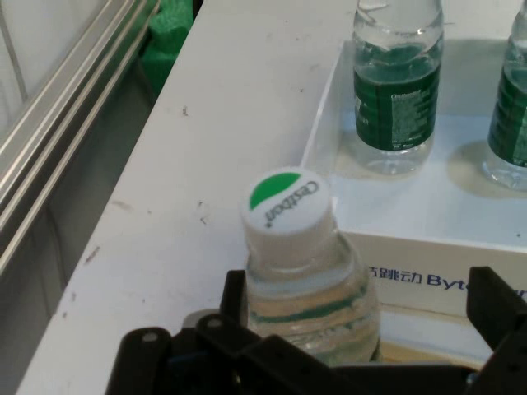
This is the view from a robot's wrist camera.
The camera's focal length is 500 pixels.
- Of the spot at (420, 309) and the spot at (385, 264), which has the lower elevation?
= spot at (420, 309)
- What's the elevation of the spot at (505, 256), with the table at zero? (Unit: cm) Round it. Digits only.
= 8
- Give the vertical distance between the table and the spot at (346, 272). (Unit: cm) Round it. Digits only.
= 16
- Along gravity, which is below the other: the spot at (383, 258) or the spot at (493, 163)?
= spot at (493, 163)
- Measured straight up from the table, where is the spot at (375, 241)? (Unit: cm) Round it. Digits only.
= 7
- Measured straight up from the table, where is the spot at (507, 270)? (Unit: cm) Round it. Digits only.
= 6
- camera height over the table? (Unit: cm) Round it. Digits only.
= 32
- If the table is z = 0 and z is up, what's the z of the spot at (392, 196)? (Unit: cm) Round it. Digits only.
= 0
